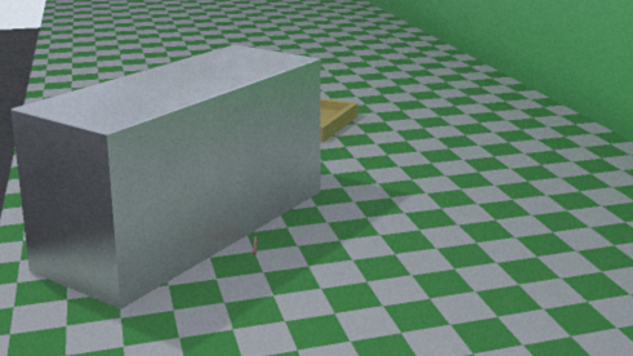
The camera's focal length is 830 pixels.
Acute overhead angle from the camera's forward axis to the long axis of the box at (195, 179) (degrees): 34
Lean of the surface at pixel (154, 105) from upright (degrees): 90
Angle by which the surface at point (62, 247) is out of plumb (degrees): 0
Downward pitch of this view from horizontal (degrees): 22
